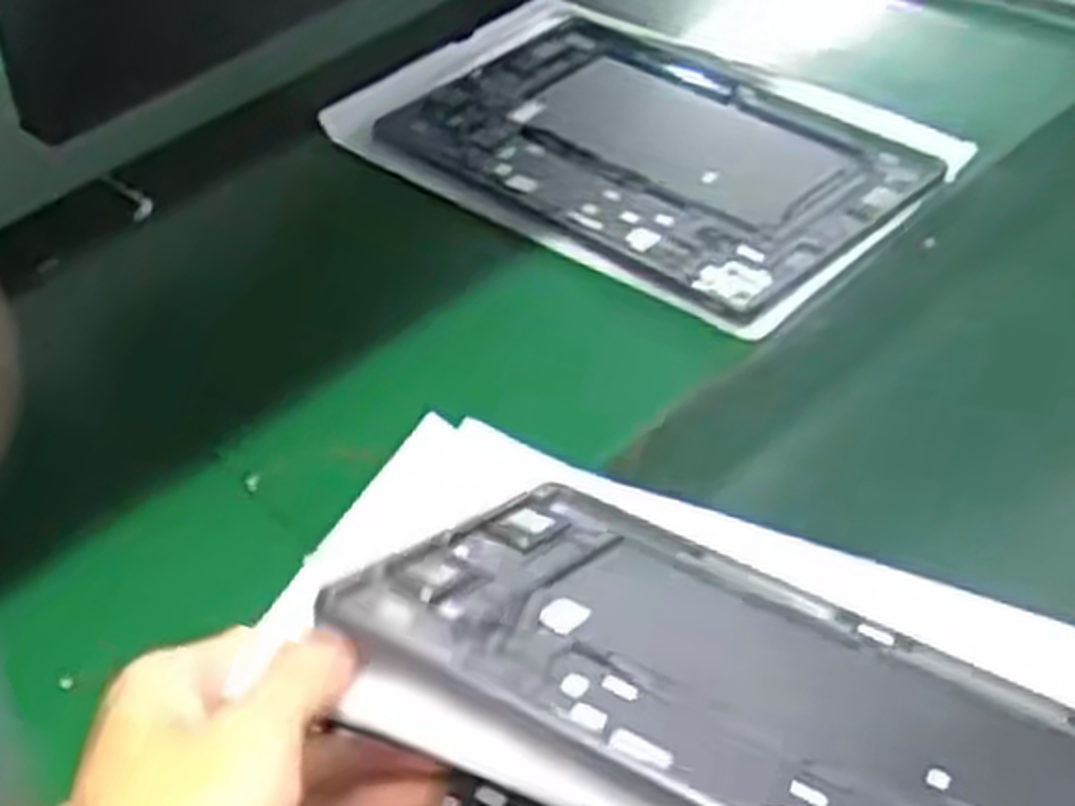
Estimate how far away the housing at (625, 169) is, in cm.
75.0
